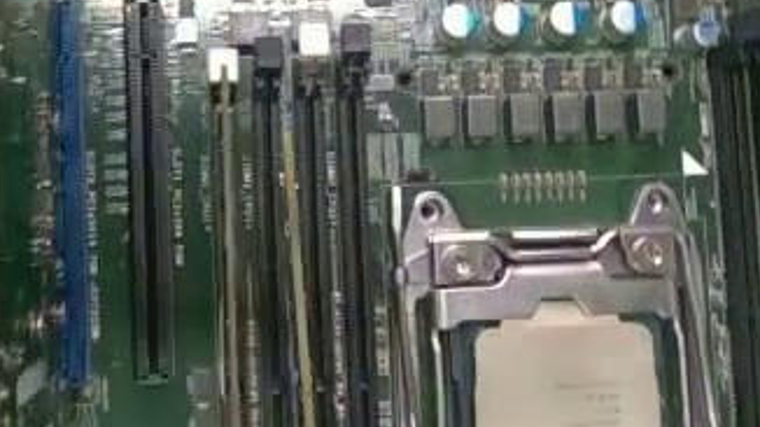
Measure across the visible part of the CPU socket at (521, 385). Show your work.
True size ≈ 7.4 cm
Endpoints: (400, 387), (710, 382)
Size in the image = √((710 - 400)² + (387 - 382)²) = 310 px
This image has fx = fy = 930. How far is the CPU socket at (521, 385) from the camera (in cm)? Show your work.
Depth = focal length · true size / size in the image = 930 · 7.4 / 310 = 22.2 cm
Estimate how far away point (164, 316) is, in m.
0.219
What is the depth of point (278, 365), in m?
0.217
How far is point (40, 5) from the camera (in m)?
0.190
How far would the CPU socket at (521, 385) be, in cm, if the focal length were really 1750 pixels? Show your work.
Depth = focal length · true size / size in the image = 1750 · 7.4 / 310 = 41.8 cm
